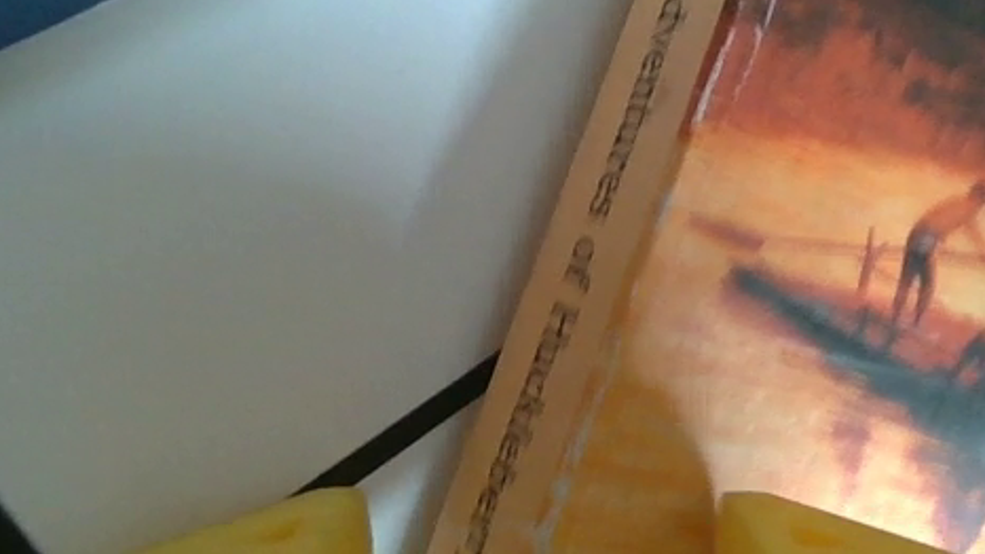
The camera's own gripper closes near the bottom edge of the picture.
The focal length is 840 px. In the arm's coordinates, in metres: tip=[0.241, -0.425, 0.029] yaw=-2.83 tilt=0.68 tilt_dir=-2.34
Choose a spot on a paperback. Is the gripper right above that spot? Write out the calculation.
Paperback: at (918, 244)
Spot straight below the gripper: (545, 529)
Error right in the picture ≈ 0.035 m
Error up in the picture ≈ 0.032 m
Picture right, in the arm's axes = (cos(yaw), sin(yaw)) = (cos(-2.83), sin(-2.83)) = (-0.952, -0.307)
Picture up, in the arm's axes = (-sin(yaw), cos(yaw)) = (0.307, -0.952)
Move = error right · picture right + error up · picture up = 0.035 · (-0.952, -0.307) + 0.032 · (0.307, -0.952) = (-0.023, -0.041) m
New position = tip + move = (0.241, -0.425) + (-0.023, -0.041) = (0.218, -0.466) m
Length of the move = √((-0.023)² + (-0.041)²) = 0.047 m
Lined up (within 0.02 m)? 0.047 ≥ 0.02, so no
